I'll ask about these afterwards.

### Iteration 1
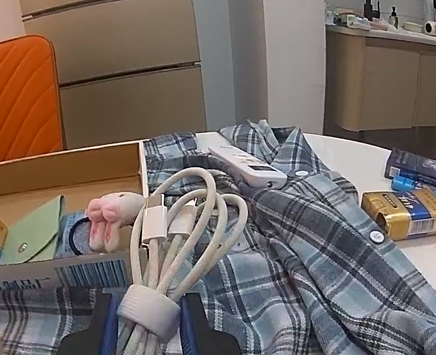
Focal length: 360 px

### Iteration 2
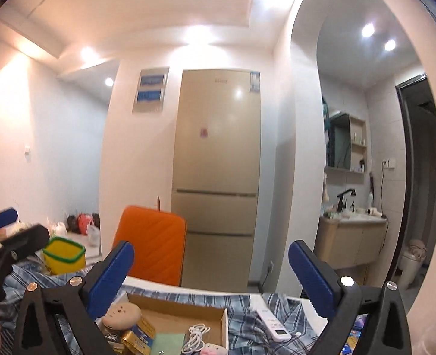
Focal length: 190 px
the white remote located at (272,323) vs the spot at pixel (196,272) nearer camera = the white remote located at (272,323)
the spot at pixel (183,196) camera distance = 1075 millimetres
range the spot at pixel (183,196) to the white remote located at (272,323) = 873 millimetres
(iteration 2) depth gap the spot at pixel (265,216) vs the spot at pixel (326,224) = 435 millimetres
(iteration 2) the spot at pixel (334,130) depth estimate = 1515 millimetres
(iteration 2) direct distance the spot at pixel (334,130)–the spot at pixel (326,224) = 952 millimetres
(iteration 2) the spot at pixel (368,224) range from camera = 1107 millimetres
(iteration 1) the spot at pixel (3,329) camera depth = 202 millimetres
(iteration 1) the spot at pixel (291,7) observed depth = 1125 millimetres
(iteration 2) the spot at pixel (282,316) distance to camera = 332 millimetres
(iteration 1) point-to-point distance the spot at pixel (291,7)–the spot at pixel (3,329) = 1230 millimetres
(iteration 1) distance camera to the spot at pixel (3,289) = 214 millimetres
